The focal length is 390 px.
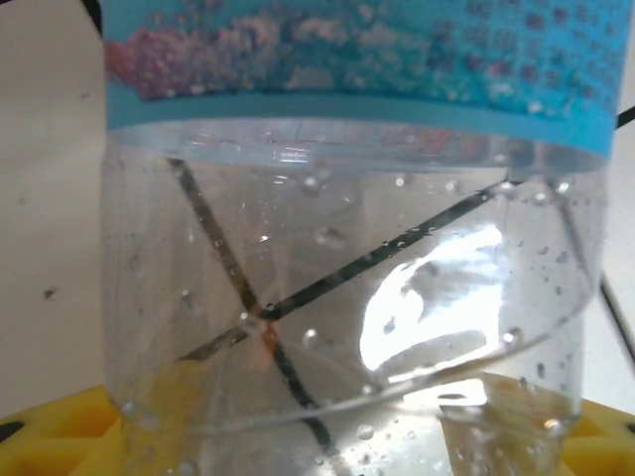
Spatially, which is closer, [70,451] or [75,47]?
[70,451]

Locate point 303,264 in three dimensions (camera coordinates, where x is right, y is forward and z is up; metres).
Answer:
(-0.003, 0.107, -0.007)

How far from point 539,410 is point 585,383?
72 mm

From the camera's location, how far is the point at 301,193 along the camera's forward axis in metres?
0.106

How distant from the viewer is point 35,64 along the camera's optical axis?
0.096 m

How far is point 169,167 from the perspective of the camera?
0.330 feet

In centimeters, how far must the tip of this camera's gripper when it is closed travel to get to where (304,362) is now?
1.4

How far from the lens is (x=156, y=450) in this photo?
2.66 inches

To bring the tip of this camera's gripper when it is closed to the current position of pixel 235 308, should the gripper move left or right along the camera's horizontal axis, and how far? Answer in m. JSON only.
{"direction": "left", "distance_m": 0.023}

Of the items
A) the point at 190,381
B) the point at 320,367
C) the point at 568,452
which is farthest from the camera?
the point at 320,367

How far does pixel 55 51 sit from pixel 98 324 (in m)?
0.069

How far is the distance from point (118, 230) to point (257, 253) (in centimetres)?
3.6

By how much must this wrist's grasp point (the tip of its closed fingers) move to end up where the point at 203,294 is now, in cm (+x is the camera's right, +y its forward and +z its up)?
(-3.0, 0.8, 2.0)

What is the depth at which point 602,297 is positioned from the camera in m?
0.126

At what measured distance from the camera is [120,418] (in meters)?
0.069

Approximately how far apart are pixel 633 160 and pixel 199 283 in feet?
0.470

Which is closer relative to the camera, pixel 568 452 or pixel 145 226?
pixel 568 452

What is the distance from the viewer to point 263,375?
0.346ft

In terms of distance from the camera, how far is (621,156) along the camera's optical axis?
128 millimetres

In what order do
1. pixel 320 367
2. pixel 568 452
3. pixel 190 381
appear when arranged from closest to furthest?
pixel 568 452 → pixel 190 381 → pixel 320 367

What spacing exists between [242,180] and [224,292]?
0.030 meters

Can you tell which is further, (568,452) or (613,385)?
(613,385)

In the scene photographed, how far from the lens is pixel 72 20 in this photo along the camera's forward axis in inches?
3.83

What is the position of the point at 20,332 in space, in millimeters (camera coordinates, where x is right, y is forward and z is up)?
(-72, 95, -23)

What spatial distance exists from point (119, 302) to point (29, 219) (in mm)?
29

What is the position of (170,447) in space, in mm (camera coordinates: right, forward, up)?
(-28, 74, -39)

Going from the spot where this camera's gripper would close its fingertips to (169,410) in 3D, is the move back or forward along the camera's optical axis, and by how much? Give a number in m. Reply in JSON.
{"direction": "back", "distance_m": 0.020}
